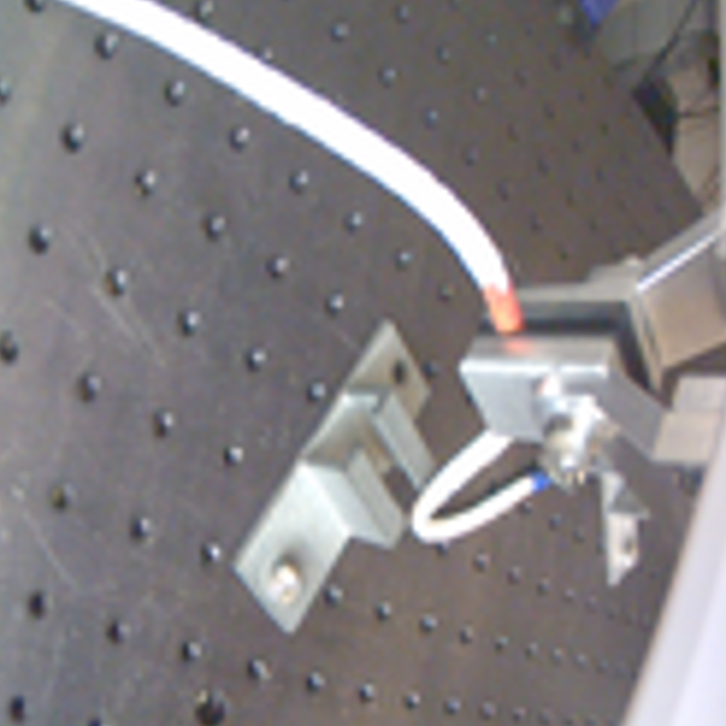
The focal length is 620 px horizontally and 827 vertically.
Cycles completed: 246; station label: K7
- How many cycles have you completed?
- I have completed 246 cycles.
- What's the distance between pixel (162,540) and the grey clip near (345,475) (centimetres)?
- 5.9 cm
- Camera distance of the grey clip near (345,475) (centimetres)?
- The depth is 18.9 cm.
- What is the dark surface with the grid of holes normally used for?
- Mounting and fastening equipment
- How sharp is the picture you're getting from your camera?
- Blurry and low in detail
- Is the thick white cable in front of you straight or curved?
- The thick white cable is curved.
